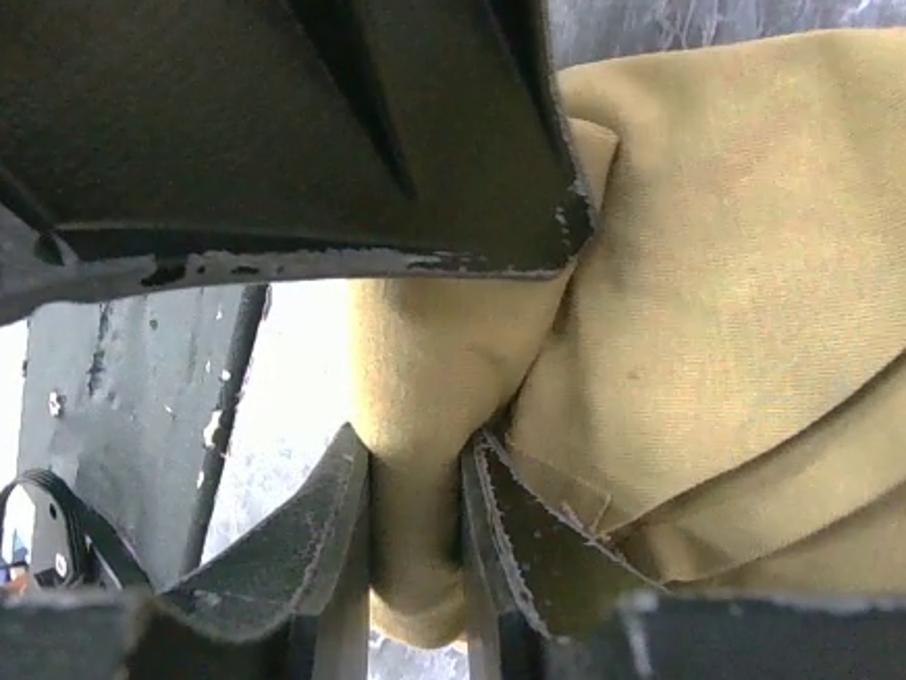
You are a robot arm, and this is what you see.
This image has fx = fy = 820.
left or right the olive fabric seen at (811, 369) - Right
